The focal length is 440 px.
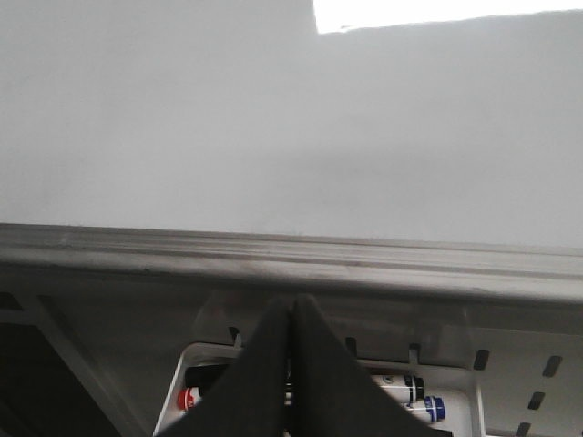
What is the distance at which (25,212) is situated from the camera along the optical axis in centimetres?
21.1

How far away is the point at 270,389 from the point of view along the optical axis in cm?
7.3

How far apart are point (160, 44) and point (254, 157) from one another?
0.068 metres

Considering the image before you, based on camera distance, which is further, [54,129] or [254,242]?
[54,129]

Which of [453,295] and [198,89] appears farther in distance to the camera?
[198,89]

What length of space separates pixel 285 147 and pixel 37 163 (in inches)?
4.69

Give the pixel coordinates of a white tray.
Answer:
[178,383]

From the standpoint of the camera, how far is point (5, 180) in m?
0.214

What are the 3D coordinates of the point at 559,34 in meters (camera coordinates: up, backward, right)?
(0.065, -0.166, 0.098)

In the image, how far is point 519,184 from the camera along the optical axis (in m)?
0.167

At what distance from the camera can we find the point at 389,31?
18.0cm

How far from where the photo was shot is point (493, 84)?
17.0 centimetres

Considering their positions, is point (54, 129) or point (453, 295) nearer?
point (453, 295)

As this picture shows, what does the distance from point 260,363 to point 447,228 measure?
0.114 metres

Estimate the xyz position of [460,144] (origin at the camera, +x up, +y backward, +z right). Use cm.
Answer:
(2.5, -17.2, 6.3)

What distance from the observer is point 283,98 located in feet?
0.616

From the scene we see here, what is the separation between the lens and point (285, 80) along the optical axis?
188 mm

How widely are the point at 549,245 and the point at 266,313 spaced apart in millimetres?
118
